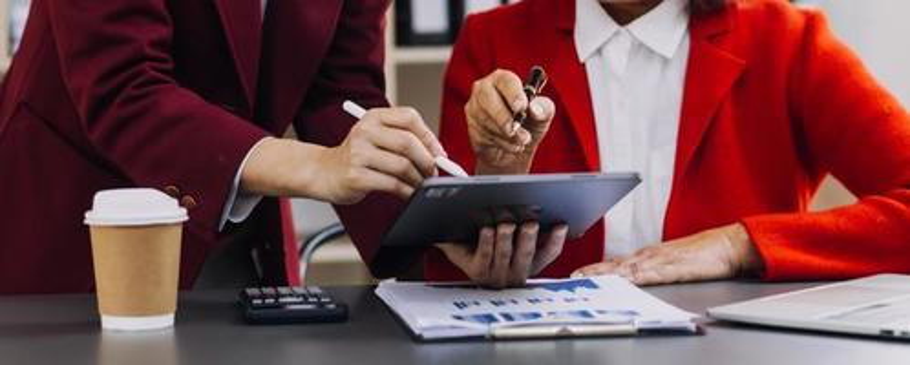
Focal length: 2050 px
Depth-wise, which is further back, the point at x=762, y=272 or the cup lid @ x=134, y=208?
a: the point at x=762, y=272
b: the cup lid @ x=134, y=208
a
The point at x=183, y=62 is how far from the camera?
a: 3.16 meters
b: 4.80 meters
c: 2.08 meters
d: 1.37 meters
c
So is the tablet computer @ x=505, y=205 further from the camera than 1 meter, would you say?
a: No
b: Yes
b
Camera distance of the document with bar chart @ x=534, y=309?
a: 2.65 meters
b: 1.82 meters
b
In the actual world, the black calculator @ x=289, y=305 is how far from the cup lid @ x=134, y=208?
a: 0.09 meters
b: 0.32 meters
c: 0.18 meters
c
